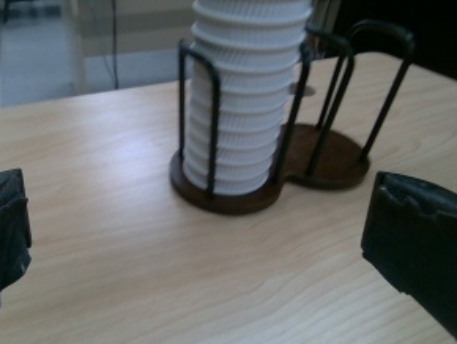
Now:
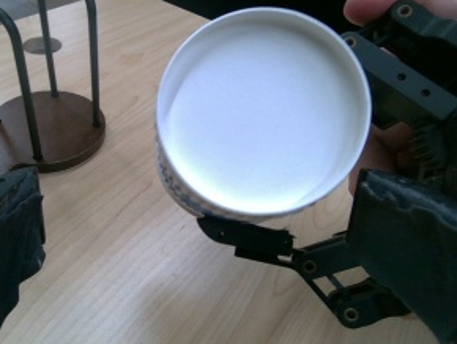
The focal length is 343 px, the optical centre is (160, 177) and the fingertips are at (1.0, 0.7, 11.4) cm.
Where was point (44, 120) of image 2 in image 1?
[311, 146]
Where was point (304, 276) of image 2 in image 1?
out of view
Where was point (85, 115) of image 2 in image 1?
[349, 151]
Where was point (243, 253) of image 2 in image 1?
out of view
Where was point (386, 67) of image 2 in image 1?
out of view
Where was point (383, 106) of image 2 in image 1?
out of view
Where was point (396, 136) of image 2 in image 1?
out of view
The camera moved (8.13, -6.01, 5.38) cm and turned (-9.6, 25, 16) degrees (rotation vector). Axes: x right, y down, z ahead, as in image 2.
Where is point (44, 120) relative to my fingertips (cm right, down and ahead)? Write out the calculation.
In image 1: (311, 146)
Lens distortion: small
Without the rotation = (311, 146) rotated by (9.6, -25, -16) degrees = (135, 73)
Shift in x = 135 - 44 = 91 px
Pixels from centre = 135 - 160 = -25 px
Depth = (focal length · move right - pixels from centre · move ahead) / shift = (343 · 8.13 - (-25) · 5.38) / 91 = (2788.59 - (-134.5)) / 91 = 2923.09 / 91 = 32.1 cm
Right of the camera = (x - centre x) · depth / focal length = (44 - 160) · 32.1 / 343 = -10.9 cm
Down from the camera = (y - centre y) · depth / focal length = (120 - 177) · 32.1 / 343 = -5.3 cm
Offset = (right, down, depth) - fingertips = (-10.9, -5.3, 32.1) - (1.0, 0.7, 11.4) = (-11.9, -6.0, 20.7) cm
If I closed now, would that point be between the fingertips? no
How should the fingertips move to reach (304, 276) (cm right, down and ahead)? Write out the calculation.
In image 1: out of view, so can't triangulate
Depth ≈ 13.8 cm
Right of the camera = (x - centre x) · depth / focal length = (304 - 160) · 13.8 / 343 = 5.8 cm
Down from the camera = (y - centre y) · depth / focal length = (276 - 177) · 13.8 / 343 = 4.0 cm
Offset = (right, down, depth) - fingertips = (5.8, 4.0, 13.8) - (1.0, 0.7, 11.4) = (4.8, 3.3, 2.4) cm
If I closed now, would that point be between the fingertips? no
